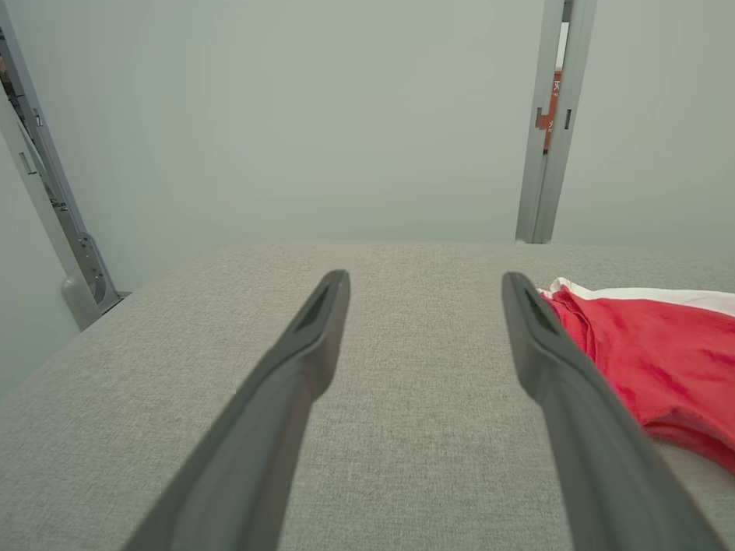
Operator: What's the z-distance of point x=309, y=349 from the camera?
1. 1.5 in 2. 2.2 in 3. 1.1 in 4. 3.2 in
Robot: 4
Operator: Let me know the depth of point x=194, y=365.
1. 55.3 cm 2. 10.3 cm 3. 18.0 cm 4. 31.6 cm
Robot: 4
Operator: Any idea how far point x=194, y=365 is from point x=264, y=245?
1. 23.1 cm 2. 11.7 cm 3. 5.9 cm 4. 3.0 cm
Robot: 1
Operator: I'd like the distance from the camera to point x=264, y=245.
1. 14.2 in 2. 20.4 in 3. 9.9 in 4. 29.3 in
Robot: 2
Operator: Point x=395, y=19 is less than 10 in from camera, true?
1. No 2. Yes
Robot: 1
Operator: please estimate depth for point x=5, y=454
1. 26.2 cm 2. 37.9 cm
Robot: 1
